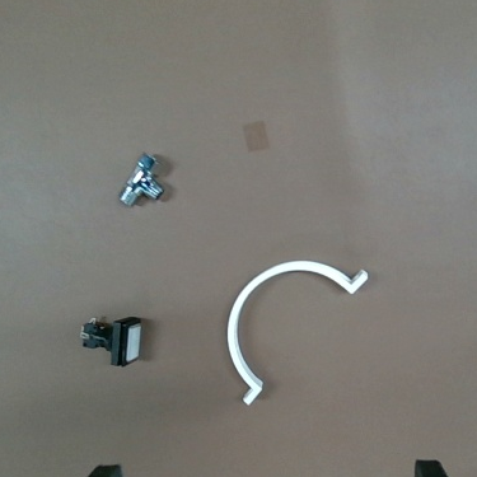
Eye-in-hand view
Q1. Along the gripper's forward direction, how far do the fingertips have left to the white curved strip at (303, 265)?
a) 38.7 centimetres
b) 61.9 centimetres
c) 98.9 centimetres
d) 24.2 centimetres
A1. a) 38.7 centimetres

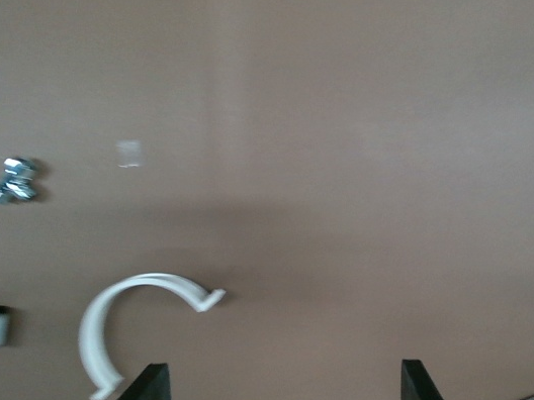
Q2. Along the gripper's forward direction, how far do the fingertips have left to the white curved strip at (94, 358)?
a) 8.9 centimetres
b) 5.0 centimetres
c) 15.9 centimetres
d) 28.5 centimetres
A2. d) 28.5 centimetres

